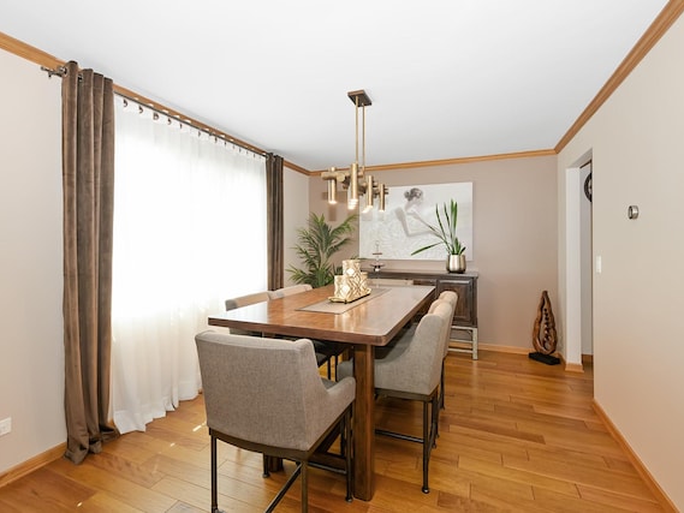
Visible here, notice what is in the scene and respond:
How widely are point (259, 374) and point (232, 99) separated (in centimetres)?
216

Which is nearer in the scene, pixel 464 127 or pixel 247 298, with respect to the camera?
pixel 247 298

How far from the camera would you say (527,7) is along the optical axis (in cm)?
171

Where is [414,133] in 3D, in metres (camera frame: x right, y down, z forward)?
(0.70, -1.20, 3.50)

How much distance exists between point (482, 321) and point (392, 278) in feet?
4.09

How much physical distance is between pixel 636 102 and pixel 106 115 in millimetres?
3227

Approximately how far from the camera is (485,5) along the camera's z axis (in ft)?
5.55

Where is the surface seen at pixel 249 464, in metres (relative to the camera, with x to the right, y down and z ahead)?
(-0.55, 1.24, 2.08)

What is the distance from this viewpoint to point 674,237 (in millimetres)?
1707

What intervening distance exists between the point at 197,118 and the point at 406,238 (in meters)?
2.85

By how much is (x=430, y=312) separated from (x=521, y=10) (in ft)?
5.18

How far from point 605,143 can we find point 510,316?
232 cm

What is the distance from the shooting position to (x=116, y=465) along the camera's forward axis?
2017mm

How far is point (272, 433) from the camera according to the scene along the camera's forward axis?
1.40 m

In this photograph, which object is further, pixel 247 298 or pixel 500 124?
pixel 500 124

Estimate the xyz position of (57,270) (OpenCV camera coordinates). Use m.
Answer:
(-1.73, 0.09, 2.06)

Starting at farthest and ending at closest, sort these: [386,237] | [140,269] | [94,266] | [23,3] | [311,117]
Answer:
[386,237] > [311,117] > [140,269] > [94,266] > [23,3]

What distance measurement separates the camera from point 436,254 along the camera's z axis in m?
4.56

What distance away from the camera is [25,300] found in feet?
6.29

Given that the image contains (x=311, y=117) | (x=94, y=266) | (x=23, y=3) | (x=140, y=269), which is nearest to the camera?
(x=23, y=3)

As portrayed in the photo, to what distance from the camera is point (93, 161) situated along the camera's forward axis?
212 cm

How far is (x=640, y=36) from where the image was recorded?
1.98 metres

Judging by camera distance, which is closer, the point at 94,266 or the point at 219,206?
the point at 94,266
